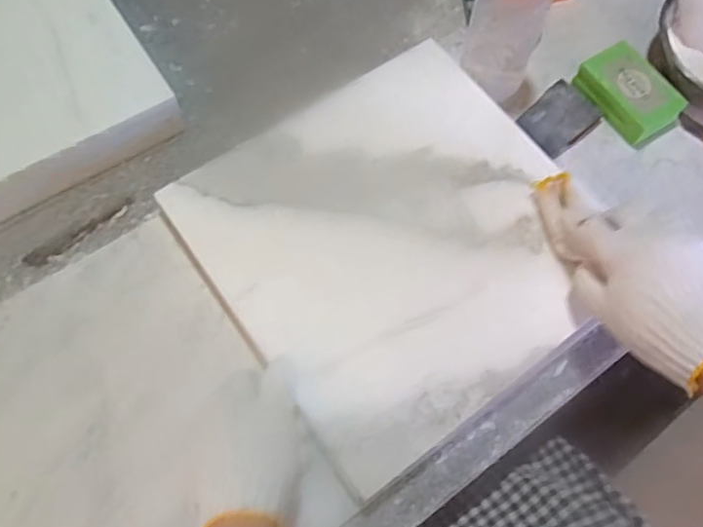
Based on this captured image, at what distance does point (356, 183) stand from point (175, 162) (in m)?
0.181

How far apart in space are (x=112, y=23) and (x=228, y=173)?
0.194m

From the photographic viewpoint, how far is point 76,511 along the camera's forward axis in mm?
436

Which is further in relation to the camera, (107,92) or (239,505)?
(107,92)

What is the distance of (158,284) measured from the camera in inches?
19.71

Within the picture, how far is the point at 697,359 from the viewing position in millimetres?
357

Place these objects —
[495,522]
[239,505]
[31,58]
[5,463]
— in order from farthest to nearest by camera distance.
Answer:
[31,58] → [495,522] → [5,463] → [239,505]

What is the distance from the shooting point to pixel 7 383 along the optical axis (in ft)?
1.537

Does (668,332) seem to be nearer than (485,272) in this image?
Yes

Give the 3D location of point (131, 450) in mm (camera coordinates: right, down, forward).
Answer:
(-166, 141, 453)

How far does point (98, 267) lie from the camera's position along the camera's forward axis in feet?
1.674

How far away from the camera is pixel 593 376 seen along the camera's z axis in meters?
0.479

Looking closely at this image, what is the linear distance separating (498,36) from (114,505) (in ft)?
1.610

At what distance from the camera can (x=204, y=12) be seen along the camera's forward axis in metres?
0.631

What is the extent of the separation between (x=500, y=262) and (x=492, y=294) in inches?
1.14

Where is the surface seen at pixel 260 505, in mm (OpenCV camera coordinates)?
(-53, 144, 351)

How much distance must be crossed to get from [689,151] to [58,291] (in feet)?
1.931

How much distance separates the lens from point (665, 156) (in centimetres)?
54.4

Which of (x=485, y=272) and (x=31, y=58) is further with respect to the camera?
(x=31, y=58)

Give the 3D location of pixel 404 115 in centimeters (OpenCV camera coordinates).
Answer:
(4.8, -13.3, 52.2)

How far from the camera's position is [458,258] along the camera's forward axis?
48.1cm

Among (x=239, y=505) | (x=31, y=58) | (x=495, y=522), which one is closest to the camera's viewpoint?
(x=239, y=505)

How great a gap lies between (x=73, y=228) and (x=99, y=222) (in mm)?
22
